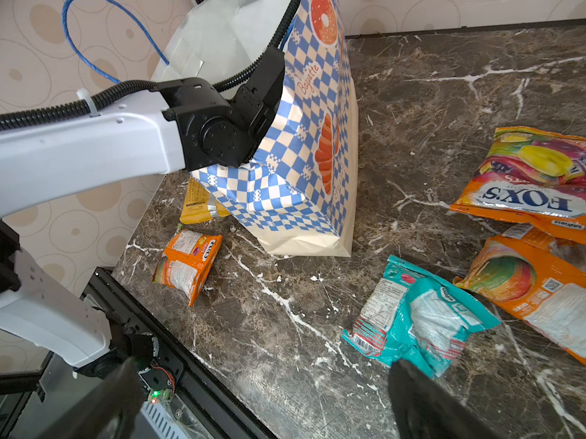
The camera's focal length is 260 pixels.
To center on the checkered paper bag @ x=290, y=194, the arm must translate right.
Distance from the fingertips to the slippery teal packet @ x=416, y=322: 0.292 metres.
To bring the jaws onto the checkered paper bag @ x=290, y=194 vertically in the wrist view, the gripper should travel 0.002 metres up.
The along-axis distance from the fingertips to the checkered paper bag @ x=290, y=194 works out to 0.179 metres.
